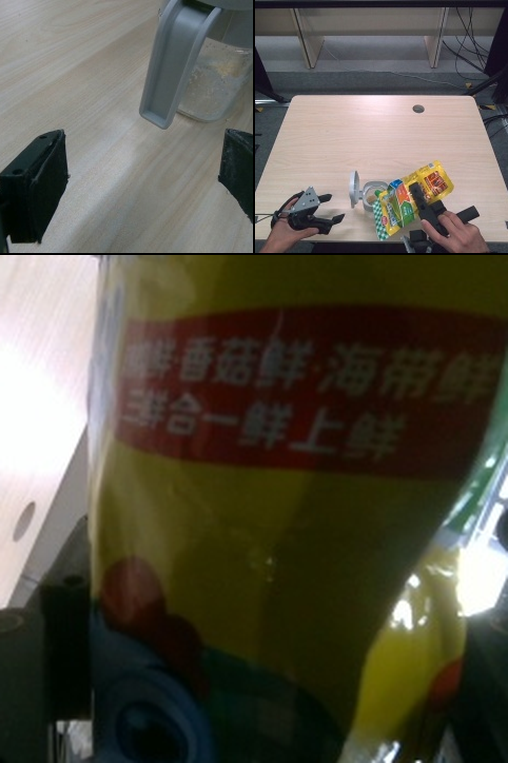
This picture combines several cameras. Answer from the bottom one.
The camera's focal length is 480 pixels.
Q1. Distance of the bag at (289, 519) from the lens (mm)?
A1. About 57 mm from the camera.

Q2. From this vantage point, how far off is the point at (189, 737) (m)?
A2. 0.063 m, roughly.

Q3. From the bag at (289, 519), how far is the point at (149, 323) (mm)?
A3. It comes to 29 mm.

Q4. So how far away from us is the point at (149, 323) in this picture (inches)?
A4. About 2.2 in.

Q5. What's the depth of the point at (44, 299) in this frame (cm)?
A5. The point at (44, 299) sits about 32.5 cm away.

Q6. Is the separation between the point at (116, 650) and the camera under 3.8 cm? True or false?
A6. false

